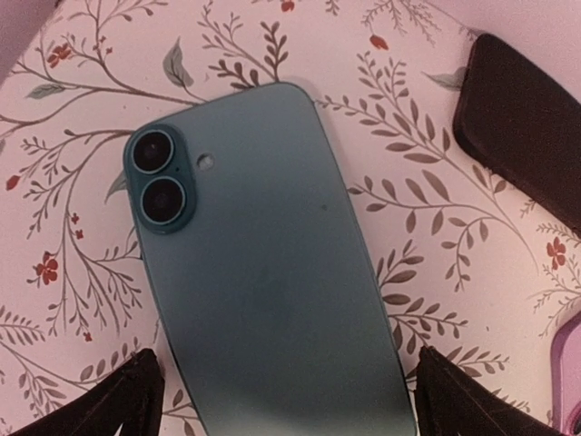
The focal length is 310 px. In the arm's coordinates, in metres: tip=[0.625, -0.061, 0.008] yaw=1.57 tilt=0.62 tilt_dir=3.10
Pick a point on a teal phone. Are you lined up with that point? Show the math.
Teal phone: at (275, 322)
Spot straight below the gripper: (288, 370)
Offset right in the image ≈ -0.004 m
Offset up in the image ≈ 0.017 m
Image right, in the arm's axes = (cos(yaw), sin(yaw)) = (cos(1.57), sin(1.57)) = (0.001, 1.000)
Image up, in the arm's axes = (-sin(yaw), cos(yaw)) = (-1.000, 0.001)
Move = offset right · image right + offset up · image up = -0.004 · (0.001, 1.000) + 0.017 · (-1.000, 0.001) = (-0.017, -0.004) m
New position = tip + move = (0.625, -0.061) + (-0.017, -0.004) = (0.608, -0.065) m
Distance to move = √((-0.017)² + (-0.004)²) = 0.017 m
Lined up (within 0.02 m)? 0.017 < 0.02, so yes
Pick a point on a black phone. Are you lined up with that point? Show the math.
Black phone: at (517, 122)
Spot straight below the gripper: (288, 370)
Offset right in the image ≈ 0.101 m
Offset up in the image ≈ 0.093 m
Image right, in the arm's axes = (cos(yaw), sin(yaw)) = (cos(1.57), sin(1.57)) = (0.001, 1.000)
Image up, in the arm's axes = (-sin(yaw), cos(yaw)) = (-1.000, 0.001)
Move = offset right · image right + offset up · image up = 0.101 · (0.001, 1.000) + 0.093 · (-1.000, 0.001) = (-0.093, 0.101) m
New position = tip + move = (0.625, -0.061) + (-0.093, 0.101) = (0.532, 0.040) m
Distance to move = √((-0.093)² + 0.101²) = 0.137 m
Lined up (within 0.02 m)? 0.137 ≥ 0.02, so no
